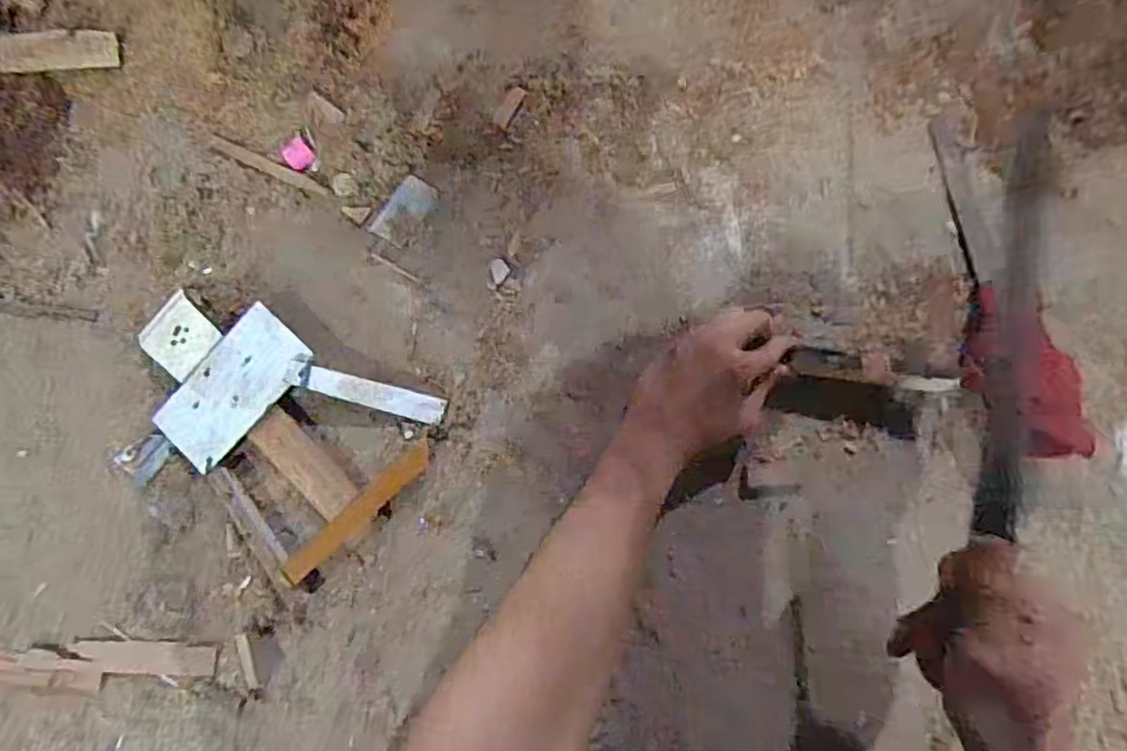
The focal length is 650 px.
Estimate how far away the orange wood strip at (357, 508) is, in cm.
51.5
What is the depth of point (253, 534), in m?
0.510
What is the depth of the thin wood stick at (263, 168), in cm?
53.3
